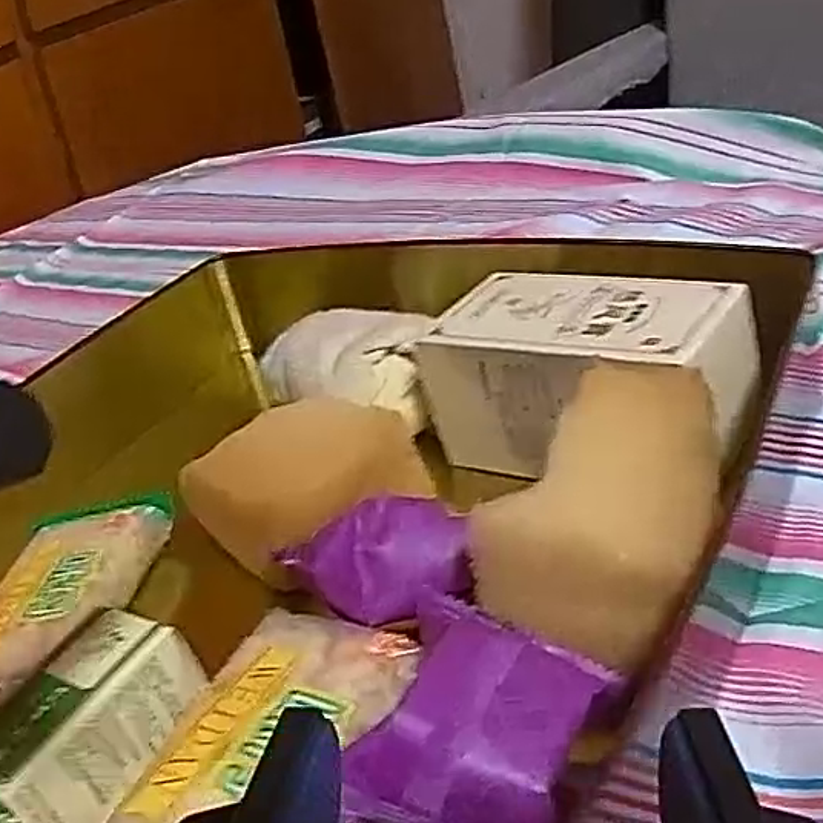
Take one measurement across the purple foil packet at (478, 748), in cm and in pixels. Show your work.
Physical size ≈ 3.5 cm
Edge pixels: (396, 708), (555, 785)
Size in the image = √((555 − 396)² + (785 − 708)²) = 177 px
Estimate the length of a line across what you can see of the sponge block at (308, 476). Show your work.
Physical size ≈ 7.0 cm
Edge pixels: (213, 538), (402, 417)
Size in the image = √((402 − 213)² + (538 − 417)²) = 224 px
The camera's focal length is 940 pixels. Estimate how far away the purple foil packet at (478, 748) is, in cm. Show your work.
Depth = focal length × physical size ÷ size in the image = 940 × 3.5 ÷ 177 = 18.6 cm
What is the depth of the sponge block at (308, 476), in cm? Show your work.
Depth = focal length × physical size ÷ size in the image = 940 × 7.0 ÷ 224 = 29.4 cm
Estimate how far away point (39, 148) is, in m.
0.877
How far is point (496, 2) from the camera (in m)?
1.381
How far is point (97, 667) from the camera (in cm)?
21.0
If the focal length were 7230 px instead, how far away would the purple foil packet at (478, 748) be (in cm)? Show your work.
Depth = focal length × physical size ÷ size in the image = 7230 × 3.5 ÷ 177 = 143.0 cm
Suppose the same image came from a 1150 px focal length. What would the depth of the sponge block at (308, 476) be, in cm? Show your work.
Depth = focal length × physical size ÷ size in the image = 1150 × 7.0 ÷ 224 = 35.9 cm
